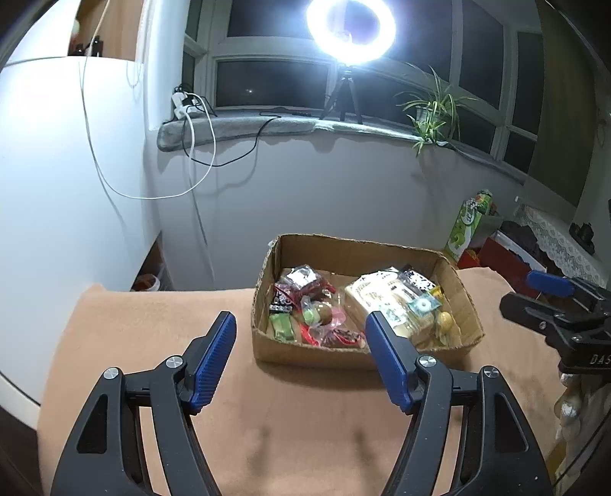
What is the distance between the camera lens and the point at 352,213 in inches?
28.90

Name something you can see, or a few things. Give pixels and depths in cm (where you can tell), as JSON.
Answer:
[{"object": "large bread pack", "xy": [386, 298], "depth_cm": 27.0}, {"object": "open cardboard box", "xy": [359, 248], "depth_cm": 33.0}, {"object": "green carton", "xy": [471, 225], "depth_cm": 74.9}, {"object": "tan cloth", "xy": [152, 343], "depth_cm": 22.7}, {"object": "yellow jelly cup", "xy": [445, 320], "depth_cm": 24.7}, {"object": "ring light", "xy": [351, 30]}]

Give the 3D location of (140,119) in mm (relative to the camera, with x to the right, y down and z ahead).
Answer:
(-418, -349, 429)

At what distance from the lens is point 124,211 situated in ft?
1.40

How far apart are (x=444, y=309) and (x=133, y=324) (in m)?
0.43

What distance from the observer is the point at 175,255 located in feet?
2.36

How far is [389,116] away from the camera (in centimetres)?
124.3

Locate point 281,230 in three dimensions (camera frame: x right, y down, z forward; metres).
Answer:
(-0.063, -0.072, 0.730)

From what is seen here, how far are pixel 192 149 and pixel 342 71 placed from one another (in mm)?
501

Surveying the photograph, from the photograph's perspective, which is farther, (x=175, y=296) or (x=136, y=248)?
(x=136, y=248)

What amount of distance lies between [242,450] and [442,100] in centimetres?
94.2

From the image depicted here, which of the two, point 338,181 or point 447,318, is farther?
point 338,181

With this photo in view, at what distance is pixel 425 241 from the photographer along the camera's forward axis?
2.849 ft

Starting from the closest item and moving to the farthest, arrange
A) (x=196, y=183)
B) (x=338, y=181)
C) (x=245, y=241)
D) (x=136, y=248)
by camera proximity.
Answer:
(x=136, y=248), (x=196, y=183), (x=338, y=181), (x=245, y=241)

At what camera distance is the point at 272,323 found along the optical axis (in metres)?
0.27

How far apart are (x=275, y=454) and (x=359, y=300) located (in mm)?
197

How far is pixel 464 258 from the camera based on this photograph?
0.78 meters

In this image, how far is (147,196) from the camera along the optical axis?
540 mm
